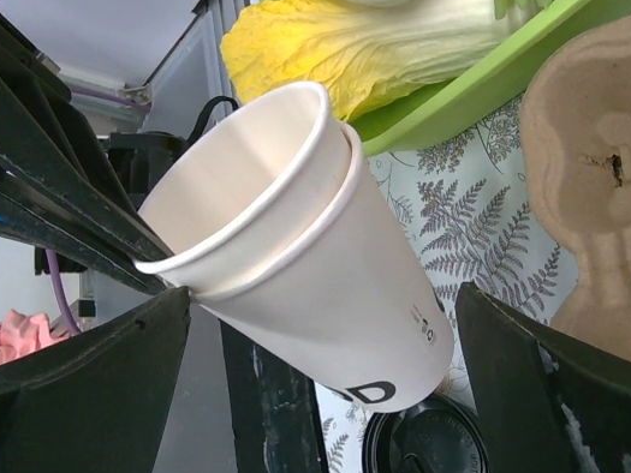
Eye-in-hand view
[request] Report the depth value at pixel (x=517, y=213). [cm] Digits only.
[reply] 29.2
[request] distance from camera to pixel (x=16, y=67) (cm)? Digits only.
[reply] 15.1
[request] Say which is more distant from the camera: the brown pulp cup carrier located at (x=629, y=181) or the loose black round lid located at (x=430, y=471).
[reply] loose black round lid
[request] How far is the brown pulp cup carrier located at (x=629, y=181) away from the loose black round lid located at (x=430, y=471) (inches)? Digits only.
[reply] 8.2
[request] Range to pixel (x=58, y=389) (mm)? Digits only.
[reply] 77
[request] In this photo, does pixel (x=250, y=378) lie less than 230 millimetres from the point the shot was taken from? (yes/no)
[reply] no
